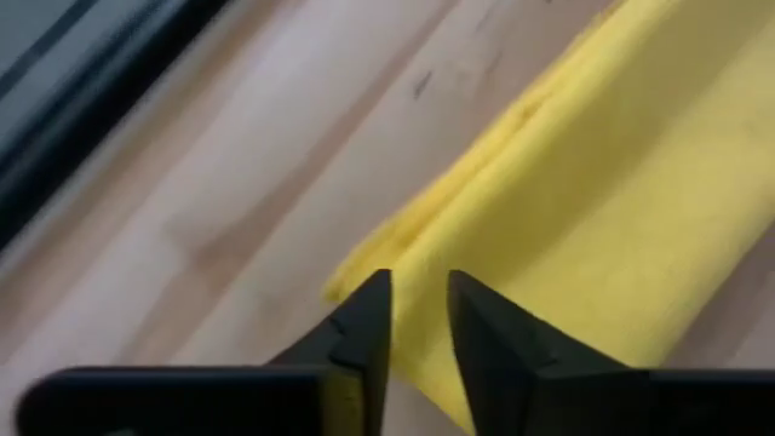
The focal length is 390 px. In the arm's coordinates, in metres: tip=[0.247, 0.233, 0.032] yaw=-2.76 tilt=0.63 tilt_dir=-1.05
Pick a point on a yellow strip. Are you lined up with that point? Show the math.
Yellow strip: at (417, 321)
Spot straight below the gripper: (427, 294)
Error right in the image ≈ -0.004 m
Error up in the image ≈ -0.008 m
Image right, in the arm's axes = (cos(yaw), sin(yaw)) = (cos(-2.76), sin(-2.76)) = (-0.928, -0.372)
Image up, in the arm's axes = (-sin(yaw), cos(yaw)) = (0.372, -0.928)
Move = error right · image right + error up · image up = -0.004 · (-0.928, -0.372) + (-0.008) · (0.372, -0.928) = (0.001, 0.009) m
New position = tip + move = (0.247, 0.233) + (0.001, 0.009) = (0.248, 0.242) m
Length of the move = √(0.001² + 0.009²) = 0.009 m
Lined up (within 0.02 m)? 0.009 < 0.02, so yes
